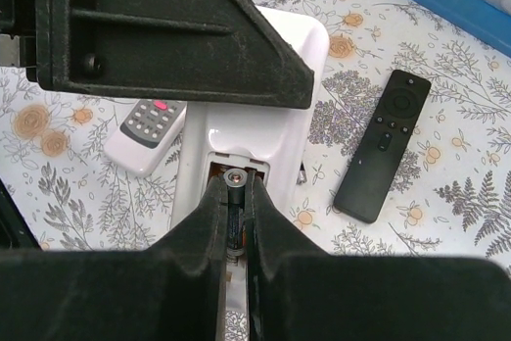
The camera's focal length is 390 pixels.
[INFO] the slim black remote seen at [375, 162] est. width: 3.6 cm
